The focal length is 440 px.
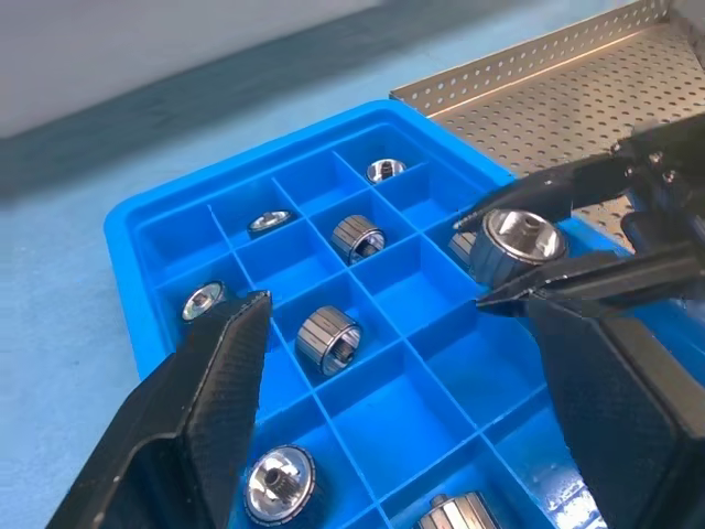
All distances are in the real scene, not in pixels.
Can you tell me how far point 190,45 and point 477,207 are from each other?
0.484 m

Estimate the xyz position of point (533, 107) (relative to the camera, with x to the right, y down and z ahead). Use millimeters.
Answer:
(178, -158, 418)

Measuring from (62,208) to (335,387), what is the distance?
12.98 inches

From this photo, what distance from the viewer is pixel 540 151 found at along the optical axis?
37.2 centimetres

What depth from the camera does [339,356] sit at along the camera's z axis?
0.228 metres

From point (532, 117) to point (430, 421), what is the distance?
32.3 centimetres

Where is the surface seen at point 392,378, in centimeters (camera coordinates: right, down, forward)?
(2.1, 5.9, 22.7)

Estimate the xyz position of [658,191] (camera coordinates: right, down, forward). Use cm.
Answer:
(12.3, -3.1, 17.0)

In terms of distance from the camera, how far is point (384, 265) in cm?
26.0

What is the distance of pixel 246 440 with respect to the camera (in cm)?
8.2

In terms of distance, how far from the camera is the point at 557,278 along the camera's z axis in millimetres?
149

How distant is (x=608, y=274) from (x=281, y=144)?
0.231m

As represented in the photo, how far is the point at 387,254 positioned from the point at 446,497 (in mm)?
132

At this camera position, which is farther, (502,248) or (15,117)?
(15,117)

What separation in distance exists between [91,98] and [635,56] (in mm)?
619

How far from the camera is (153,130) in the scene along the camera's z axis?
46.0cm

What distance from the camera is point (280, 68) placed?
526 mm

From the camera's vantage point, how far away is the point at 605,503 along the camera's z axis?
7.4 cm

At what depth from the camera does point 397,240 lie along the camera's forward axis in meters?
0.280

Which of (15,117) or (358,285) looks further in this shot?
(15,117)

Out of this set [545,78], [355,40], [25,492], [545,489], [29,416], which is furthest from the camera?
[355,40]

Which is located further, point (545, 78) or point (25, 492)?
point (545, 78)

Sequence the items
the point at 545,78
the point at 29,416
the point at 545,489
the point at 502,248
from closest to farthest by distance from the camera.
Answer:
the point at 502,248 → the point at 545,489 → the point at 29,416 → the point at 545,78
